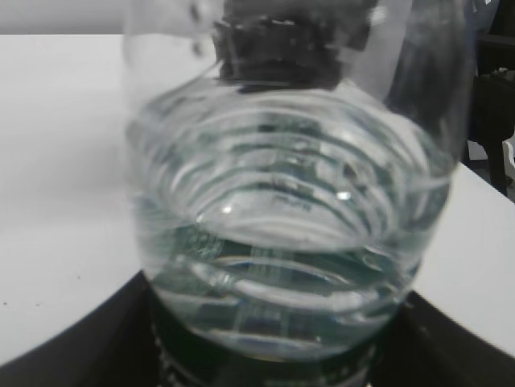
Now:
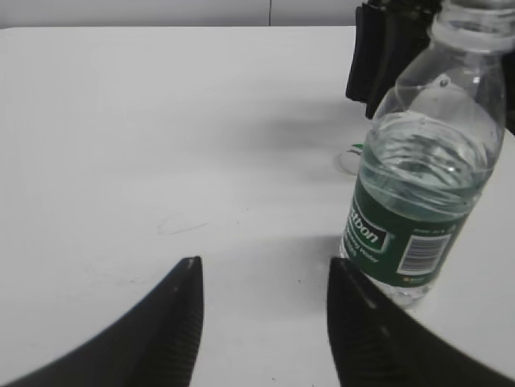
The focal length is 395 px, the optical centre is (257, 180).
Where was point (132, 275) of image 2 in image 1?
out of view
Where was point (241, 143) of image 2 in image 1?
[43, 172]
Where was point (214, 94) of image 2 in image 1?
[24, 106]
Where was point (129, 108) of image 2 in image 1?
out of view
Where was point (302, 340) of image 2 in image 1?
out of view
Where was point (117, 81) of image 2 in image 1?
out of view
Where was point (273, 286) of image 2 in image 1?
out of view
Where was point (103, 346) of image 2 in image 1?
on the gripper
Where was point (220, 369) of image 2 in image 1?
out of view
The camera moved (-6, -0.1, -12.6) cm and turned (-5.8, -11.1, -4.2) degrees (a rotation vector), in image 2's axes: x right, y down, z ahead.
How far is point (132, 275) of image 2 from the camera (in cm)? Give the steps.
Same point in image 1: out of view, so can't triangulate
Estimated depth: about 26.0 cm
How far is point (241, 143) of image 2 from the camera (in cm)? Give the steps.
Same point in image 1: (43, 172)
Lens distortion: small
Corrected for the turn = (43, 172) rotated by (5.8, 11.1, 4.2) degrees = (135, 122)
Shift in x = 135 - 241 = -106 px
Pixels from centre = 135 - 257 = -122 px
Depth = (focal length * move right - pixels from centre * move ahead) / shift = (395 * (-6) - (-122) * (-12.6)) / (-106) = (-2370 - 1537.2) / (-106) = -3907.2 / (-106) = 36.9 cm
